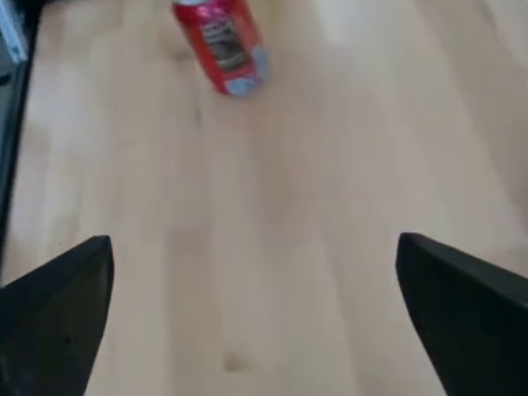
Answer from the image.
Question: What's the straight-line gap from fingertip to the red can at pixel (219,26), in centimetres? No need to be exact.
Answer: 32 centimetres.

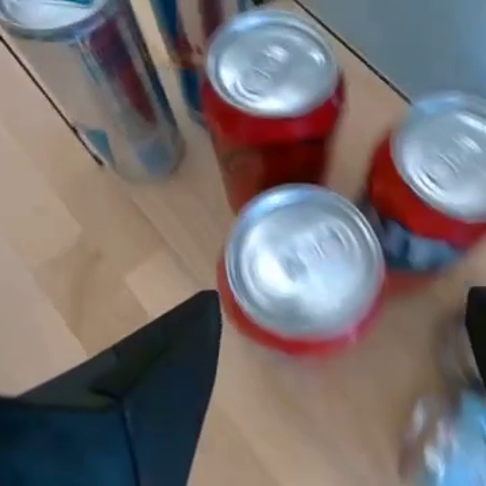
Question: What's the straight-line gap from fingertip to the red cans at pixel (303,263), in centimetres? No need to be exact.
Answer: 4 centimetres.

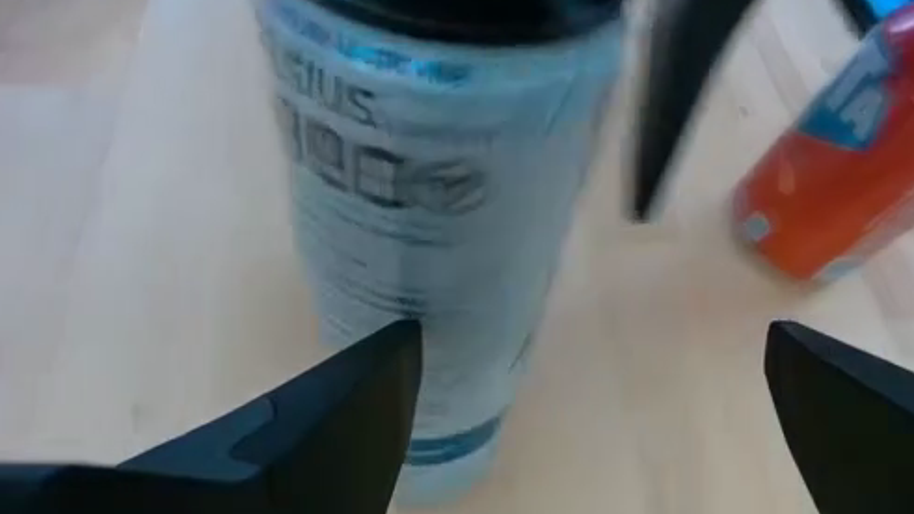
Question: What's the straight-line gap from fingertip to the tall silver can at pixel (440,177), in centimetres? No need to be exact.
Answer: 4 centimetres.

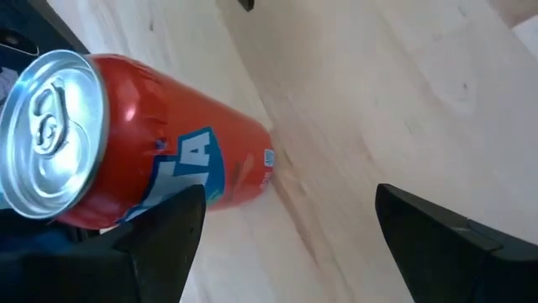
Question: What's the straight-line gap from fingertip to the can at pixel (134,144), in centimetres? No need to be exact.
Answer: 6 centimetres.

